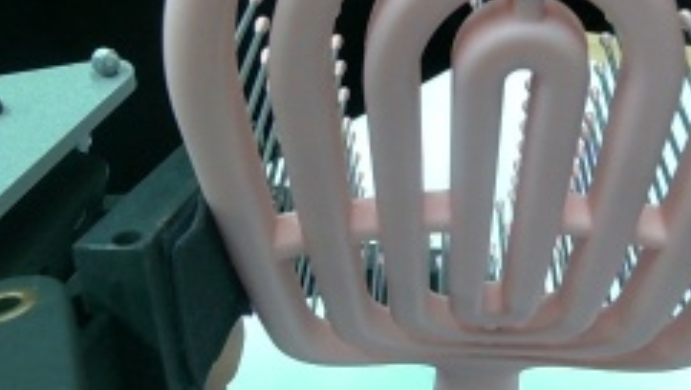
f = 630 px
Q1. The surface at (x=322, y=167) or the surface at (x=256, y=354): which one is farther away from the camera? Format: JSON
A1. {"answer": "surface at (x=256, y=354)"}

Q2. The surface at (x=262, y=342) or the pink hairbrush at (x=540, y=90): which one is farther away from the camera? Format: JSON
A2. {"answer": "surface at (x=262, y=342)"}

Q3. The surface at (x=18, y=98) or the surface at (x=216, y=210): which one is farther away from the camera? Format: JSON
A3. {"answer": "surface at (x=18, y=98)"}

Q4. The surface at (x=658, y=377) or the surface at (x=141, y=339): which one is farther away from the camera? Format: JSON
A4. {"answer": "surface at (x=658, y=377)"}

Q5. What is the distance between the pink hairbrush at (x=540, y=90) and the surface at (x=256, y=354), measured point to point (centimeters)? Format: JSON
A5. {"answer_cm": 28.3}

Q6. Any idea how far the surface at (x=141, y=339) is from the surface at (x=18, y=98) (centimeters)? Format: JSON
A6. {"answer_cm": 9.4}

